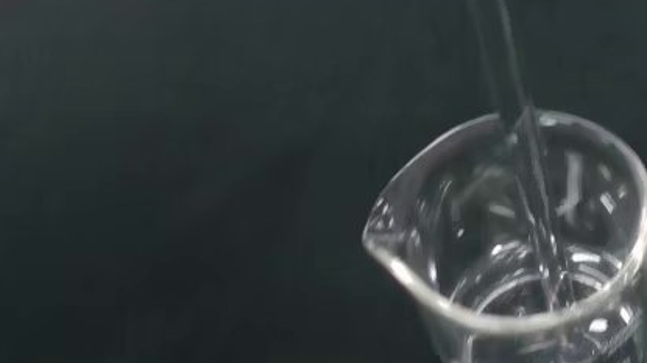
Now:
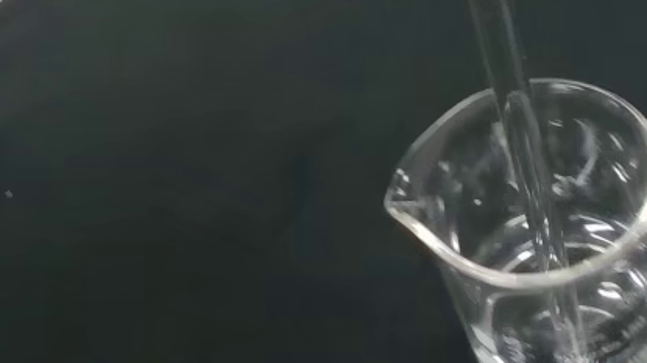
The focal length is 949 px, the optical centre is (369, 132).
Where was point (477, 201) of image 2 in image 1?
[460, 231]
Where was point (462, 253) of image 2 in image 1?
[439, 288]
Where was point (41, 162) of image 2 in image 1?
[19, 172]
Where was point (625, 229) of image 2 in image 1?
[615, 266]
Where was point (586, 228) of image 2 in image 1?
[574, 259]
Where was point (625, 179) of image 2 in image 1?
[614, 213]
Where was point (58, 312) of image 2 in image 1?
[30, 328]
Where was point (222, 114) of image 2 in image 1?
[205, 127]
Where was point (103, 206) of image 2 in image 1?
[81, 219]
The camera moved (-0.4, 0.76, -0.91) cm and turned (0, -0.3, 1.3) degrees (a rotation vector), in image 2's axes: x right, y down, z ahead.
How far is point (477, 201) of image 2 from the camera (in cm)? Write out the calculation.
Match in image 1: (460, 231)
Lens distortion: small
Without the rotation = (460, 231) rotated by (0, 0.3, -1.3) degrees = (467, 229)
Parallax in y = 229 − 201 = 28 px
Pixels from centre = 229 − 132 = 97 px
Depth = (focal length × move down − pixels from centre × move ahead) ÷ parallax = (949 × 0.76 − 97 × (-0.91)) ÷ 28 = (721.24 − (-88.27)) ÷ 28 = 809.51 ÷ 28 = 28.9 cm
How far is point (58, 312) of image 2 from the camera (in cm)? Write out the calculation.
Match in image 1: (30, 328)
Lens distortion: small
Without the rotation = (30, 328) rotated by (0, 0.3, -1.3) degrees = (40, 335)
Parallax in y = 335 − 312 = 23 px
Pixels from centre = 335 − 132 = 203 px
Depth = (focal length × move down − pixels from centre × move ahead) ÷ parallax = (949 × 0.76 − 203 × (-0.91)) ÷ 23 = (721.24 − (-184.73)) ÷ 23 = 905.97 ÷ 23 = 39.4 cm
